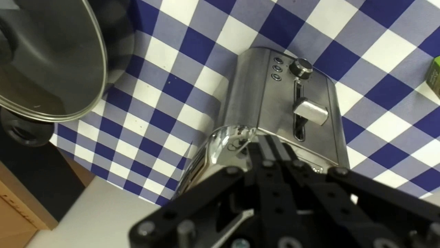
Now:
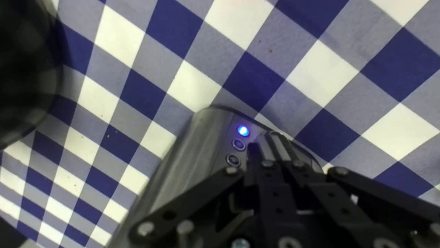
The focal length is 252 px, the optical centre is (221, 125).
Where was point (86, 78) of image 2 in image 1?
[152, 38]
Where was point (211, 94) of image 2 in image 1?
[250, 39]
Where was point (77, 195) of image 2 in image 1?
[142, 134]
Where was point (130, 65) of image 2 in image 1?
[187, 24]
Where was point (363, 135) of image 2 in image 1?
[362, 56]
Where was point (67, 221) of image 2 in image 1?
[133, 158]
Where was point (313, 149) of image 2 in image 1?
[327, 72]
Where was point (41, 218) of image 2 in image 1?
[111, 159]
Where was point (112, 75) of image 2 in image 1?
[173, 33]
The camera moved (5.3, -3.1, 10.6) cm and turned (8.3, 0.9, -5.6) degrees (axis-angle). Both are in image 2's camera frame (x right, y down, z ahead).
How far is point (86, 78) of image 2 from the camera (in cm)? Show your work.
In image 1: (152, 38)
Lens distortion: small
Corrected for the turn = (152, 38) rotated by (-8.3, -0.9, 5.6) degrees = (157, 71)
Disparity in x = 157 - 86 = 71 px
Pixels from centre = 157 - 221 = -64 px
Depth = (focal length · move right - pixels from centre · move ahead) / disparity = (252 · 5.3 - (-64) · 10.6) / 71 = (1335.6 - (-678.4)) / 71 = 2014 / 71 = 28.4 cm
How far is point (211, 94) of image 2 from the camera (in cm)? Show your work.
In image 1: (250, 39)
Lens distortion: small
Corrected for the turn = (250, 39) rotated by (-8.3, -0.9, 5.6) degrees = (251, 81)
Disparity in x = 251 - 211 = 40 px
Pixels from centre = 251 - 221 = 30 px
Depth = (focal length · move right - pixels from centre · move ahead) / disparity = (252 · 5.3 - 30 · 10.6) / 40 = (1335.6 - 318) / 40 = 1017.6 / 40 = 25.4 cm
